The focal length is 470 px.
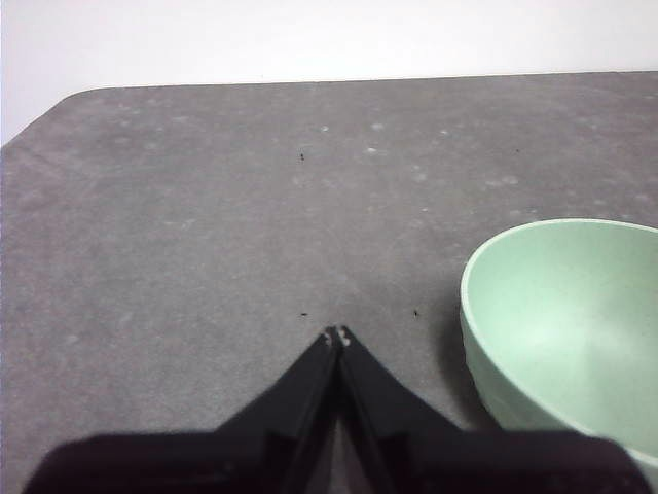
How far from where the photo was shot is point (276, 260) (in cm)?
35.5

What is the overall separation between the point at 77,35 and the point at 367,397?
0.781m

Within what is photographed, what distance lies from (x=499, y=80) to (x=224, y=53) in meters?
0.425

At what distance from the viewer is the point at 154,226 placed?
0.395 meters

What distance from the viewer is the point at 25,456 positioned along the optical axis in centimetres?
22.6

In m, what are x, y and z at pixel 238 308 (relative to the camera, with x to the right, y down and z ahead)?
(-0.066, 0.040, 0.311)

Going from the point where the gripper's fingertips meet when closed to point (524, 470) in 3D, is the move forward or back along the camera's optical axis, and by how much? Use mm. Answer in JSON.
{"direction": "back", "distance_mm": 81}

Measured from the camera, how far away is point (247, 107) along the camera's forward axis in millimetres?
644

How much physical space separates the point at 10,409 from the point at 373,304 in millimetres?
214

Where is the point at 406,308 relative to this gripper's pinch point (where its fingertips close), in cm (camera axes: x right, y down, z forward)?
(4.6, 1.3, 17.8)

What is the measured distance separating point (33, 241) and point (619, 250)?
418 millimetres

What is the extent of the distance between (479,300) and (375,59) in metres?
0.597

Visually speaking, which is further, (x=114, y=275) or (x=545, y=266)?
(x=114, y=275)

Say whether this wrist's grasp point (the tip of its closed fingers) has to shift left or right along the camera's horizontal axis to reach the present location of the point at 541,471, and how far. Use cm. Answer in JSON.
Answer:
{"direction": "right", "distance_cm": 2.3}

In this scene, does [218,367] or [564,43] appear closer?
[218,367]

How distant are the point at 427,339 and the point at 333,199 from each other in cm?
18.6

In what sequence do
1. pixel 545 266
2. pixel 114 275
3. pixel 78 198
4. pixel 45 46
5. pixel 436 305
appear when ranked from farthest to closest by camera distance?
pixel 45 46
pixel 78 198
pixel 114 275
pixel 436 305
pixel 545 266

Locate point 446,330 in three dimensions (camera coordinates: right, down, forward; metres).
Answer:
(0.069, 0.052, 0.293)

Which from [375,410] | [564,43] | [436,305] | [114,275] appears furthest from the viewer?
[564,43]

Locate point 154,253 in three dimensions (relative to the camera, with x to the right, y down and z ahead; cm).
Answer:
(-14.1, 0.5, 36.4)

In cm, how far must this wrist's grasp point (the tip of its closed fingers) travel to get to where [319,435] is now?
3.8

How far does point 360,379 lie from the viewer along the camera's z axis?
0.097 m

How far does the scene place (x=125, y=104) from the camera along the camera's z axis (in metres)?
0.663

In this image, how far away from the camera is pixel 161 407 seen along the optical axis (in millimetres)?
248

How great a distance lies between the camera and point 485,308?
0.775 ft

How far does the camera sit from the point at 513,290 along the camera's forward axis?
25.5 centimetres

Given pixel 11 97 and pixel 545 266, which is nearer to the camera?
pixel 545 266
